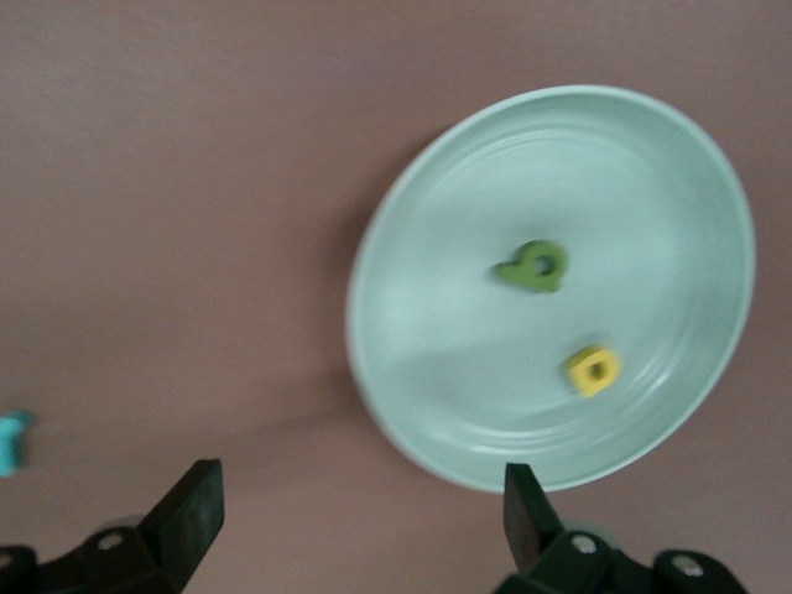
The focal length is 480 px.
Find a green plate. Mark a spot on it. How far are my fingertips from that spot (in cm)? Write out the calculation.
Where the fingertips would meet: at (367, 473), depth: about 16.4 cm
Green plate: at (410, 410), depth: about 24.4 cm
Ahead = object depth - fingertip depth = 24.4 - 16.4 = 8.0 cm
Right of the fingertips: about 1.6 cm
Down from the fingertips: about -0.3 cm
Straight-line distance = sqrt(ahead^2 + right^2 + down^2) = sqrt(8.0^2 + 1.6^2 + (-0.3)^2) = 8.2 cm
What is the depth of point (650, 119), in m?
0.209
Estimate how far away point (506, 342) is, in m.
0.249
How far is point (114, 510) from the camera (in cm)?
25.0
